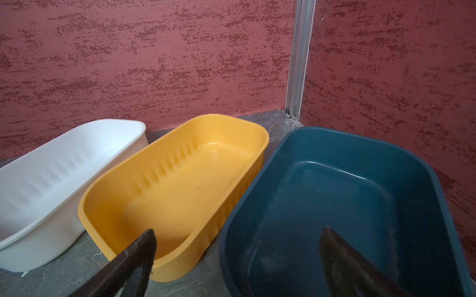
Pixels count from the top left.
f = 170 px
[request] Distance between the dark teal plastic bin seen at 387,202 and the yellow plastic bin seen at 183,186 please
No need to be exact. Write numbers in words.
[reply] Two hundred ninety-nine millimetres.
